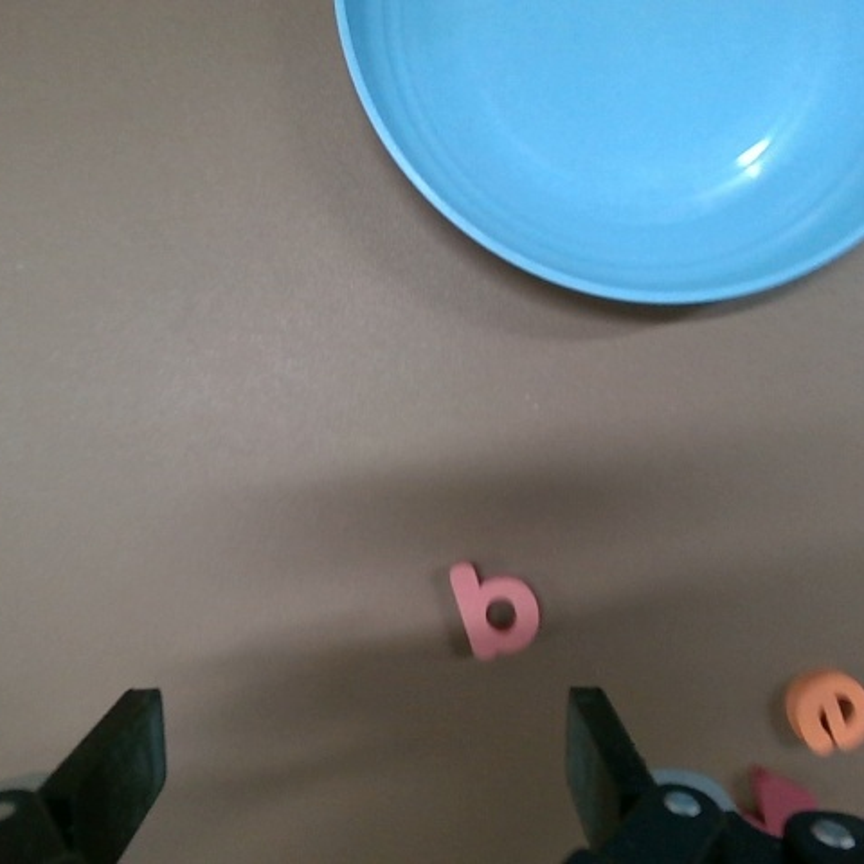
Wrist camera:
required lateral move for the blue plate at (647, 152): Right
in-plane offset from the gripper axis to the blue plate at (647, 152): 8.8cm right; 15.1cm up
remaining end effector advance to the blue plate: 7.8cm
